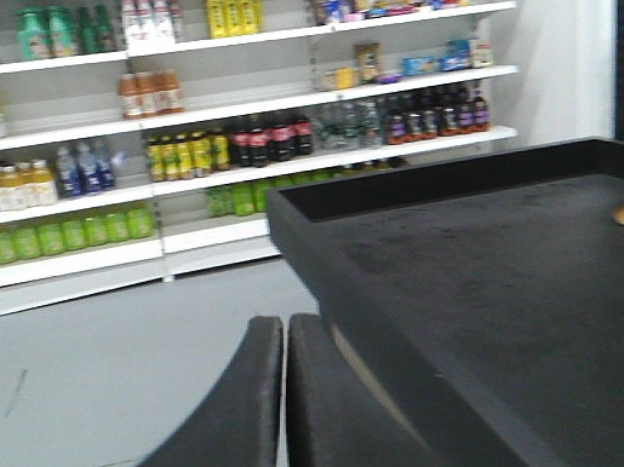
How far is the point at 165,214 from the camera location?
2927mm

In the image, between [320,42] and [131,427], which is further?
[320,42]

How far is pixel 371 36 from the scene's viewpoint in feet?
9.789

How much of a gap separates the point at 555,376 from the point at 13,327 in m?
2.258

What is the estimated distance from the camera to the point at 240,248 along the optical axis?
8.880 ft

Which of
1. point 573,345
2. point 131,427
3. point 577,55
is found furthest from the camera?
point 577,55

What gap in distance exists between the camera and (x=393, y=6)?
278.2cm

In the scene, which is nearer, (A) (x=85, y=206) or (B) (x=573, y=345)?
(B) (x=573, y=345)

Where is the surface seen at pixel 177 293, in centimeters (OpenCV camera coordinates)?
(-56.6, 25.3, 250.7)

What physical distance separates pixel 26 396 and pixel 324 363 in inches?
81.03

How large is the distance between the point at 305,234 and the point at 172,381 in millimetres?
1193

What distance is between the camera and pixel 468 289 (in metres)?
0.793

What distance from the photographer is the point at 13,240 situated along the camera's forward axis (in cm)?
258.3

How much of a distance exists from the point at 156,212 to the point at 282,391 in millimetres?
2877

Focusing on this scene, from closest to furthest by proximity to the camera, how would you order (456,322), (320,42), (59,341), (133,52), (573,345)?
(573,345), (456,322), (59,341), (133,52), (320,42)

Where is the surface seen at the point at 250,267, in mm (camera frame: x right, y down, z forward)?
(-281, 158, 2709)

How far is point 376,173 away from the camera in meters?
1.118

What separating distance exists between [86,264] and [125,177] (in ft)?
1.641

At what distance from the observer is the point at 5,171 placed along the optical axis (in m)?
2.427

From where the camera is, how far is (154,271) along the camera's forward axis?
2.615m

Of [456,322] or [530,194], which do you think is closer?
[456,322]

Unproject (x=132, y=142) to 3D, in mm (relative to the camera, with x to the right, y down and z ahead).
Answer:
(-852, -434, 2798)

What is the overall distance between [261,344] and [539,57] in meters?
3.152
